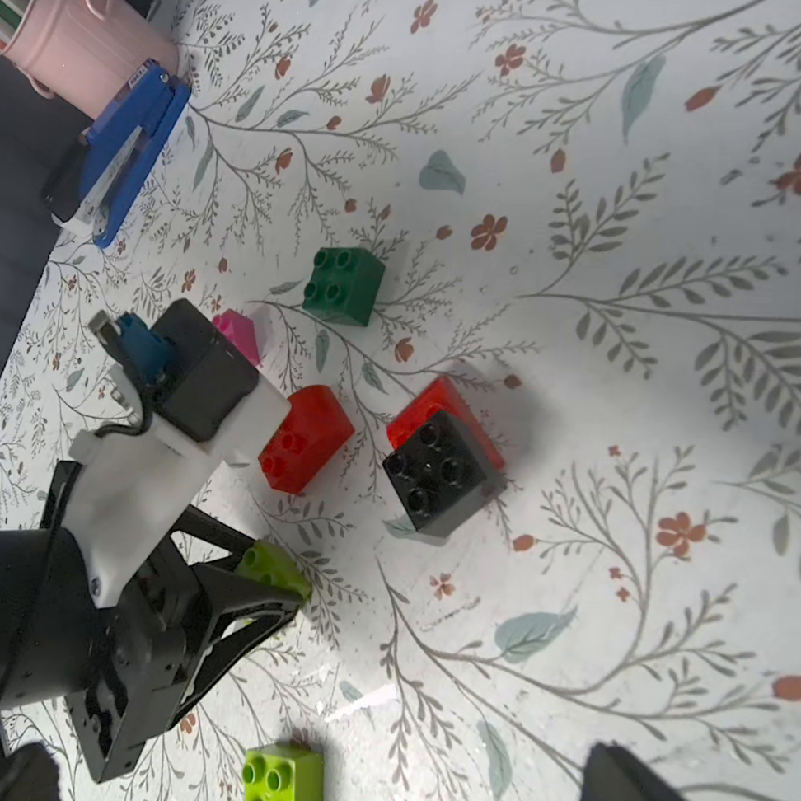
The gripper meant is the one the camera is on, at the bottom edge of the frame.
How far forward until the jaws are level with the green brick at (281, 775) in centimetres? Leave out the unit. 10
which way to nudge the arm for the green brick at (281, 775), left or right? left
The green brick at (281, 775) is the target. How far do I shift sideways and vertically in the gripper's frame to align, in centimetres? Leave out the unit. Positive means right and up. [-2, -13]
